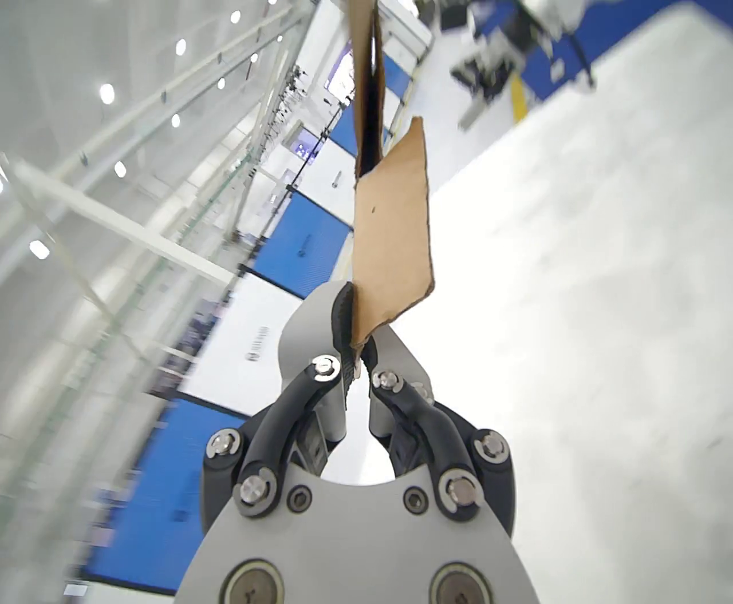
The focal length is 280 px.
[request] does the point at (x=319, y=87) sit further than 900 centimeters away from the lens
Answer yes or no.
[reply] no
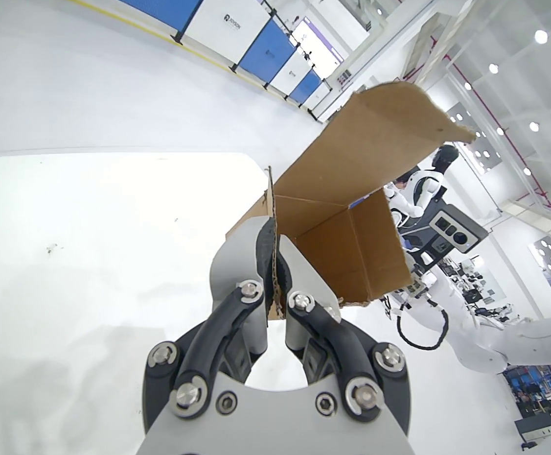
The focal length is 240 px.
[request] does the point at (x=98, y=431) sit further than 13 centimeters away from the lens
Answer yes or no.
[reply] yes
